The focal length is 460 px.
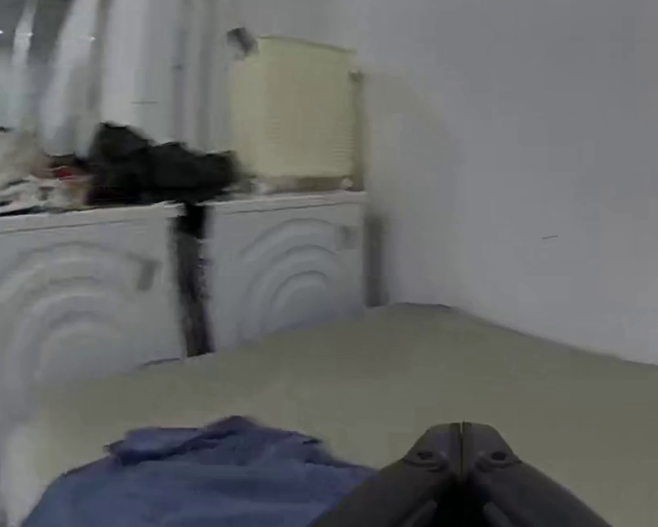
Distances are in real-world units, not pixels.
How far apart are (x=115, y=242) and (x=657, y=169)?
1.268m

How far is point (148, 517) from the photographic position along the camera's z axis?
538 mm

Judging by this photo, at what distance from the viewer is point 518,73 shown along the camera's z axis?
1.114 meters

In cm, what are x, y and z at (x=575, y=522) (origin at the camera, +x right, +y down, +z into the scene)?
(3.8, 4.6, 6.3)

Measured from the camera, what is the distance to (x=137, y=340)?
3.543 ft

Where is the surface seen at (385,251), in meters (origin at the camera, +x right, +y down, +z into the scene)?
(0.200, -0.043, 1.629)

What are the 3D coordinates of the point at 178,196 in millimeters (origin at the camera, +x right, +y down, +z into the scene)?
(-390, -160, 1157)

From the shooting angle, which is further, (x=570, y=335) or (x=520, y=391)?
(x=570, y=335)

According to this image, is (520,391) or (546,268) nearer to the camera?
(520,391)

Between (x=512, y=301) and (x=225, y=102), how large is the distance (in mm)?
1531

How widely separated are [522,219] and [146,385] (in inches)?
40.03

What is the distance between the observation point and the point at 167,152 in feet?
3.850

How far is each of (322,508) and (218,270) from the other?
0.754m

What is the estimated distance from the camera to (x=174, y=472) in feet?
2.059

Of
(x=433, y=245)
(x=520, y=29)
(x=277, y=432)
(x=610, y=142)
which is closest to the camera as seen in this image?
(x=277, y=432)

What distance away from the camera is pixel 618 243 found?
966 mm

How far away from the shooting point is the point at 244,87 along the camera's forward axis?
144.4 centimetres

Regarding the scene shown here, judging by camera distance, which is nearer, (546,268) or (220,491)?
(220,491)

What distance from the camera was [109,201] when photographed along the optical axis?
3.503 ft

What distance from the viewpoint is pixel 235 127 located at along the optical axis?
4.973 feet

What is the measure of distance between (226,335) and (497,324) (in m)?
0.771

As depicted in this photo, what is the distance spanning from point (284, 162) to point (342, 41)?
1.981 feet

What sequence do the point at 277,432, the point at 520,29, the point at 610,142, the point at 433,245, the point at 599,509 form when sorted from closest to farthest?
the point at 599,509 < the point at 277,432 < the point at 610,142 < the point at 520,29 < the point at 433,245
